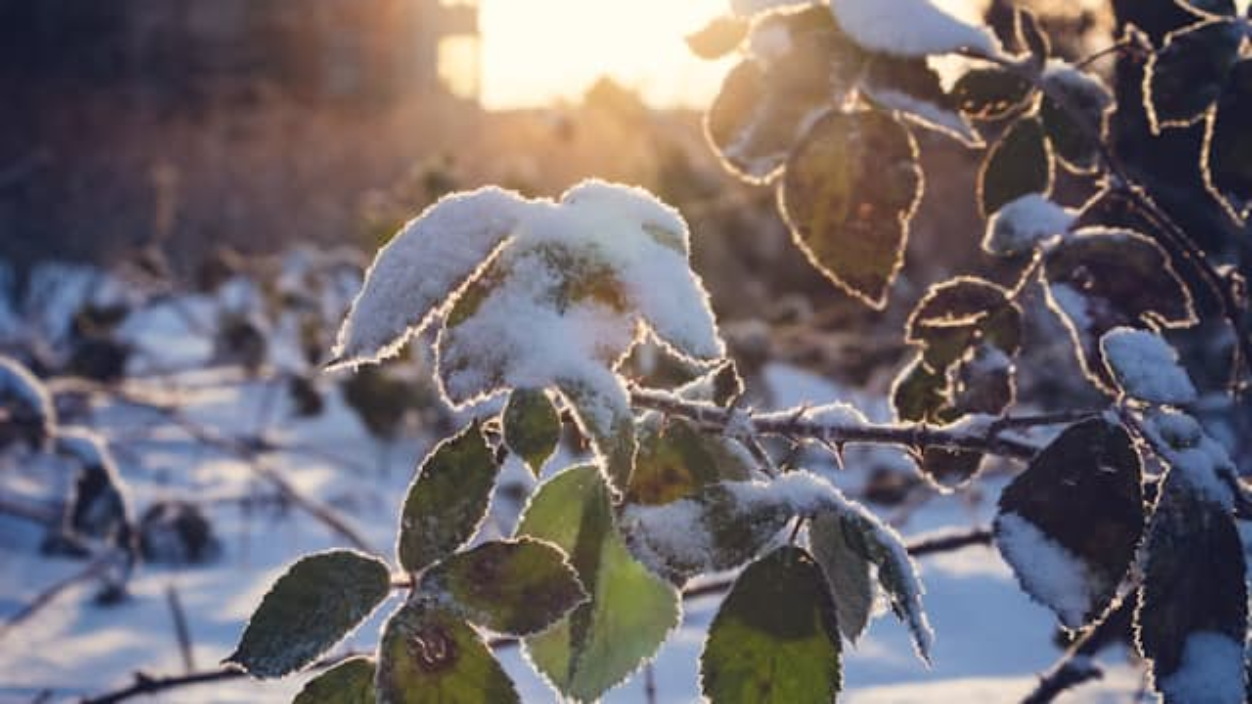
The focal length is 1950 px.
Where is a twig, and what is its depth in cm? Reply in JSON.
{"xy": [834, 431], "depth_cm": 46.6}
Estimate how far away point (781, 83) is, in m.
0.512
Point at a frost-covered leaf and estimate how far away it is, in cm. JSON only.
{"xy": [1074, 521], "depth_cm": 43.8}
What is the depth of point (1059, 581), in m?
0.436
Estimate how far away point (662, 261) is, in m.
0.416
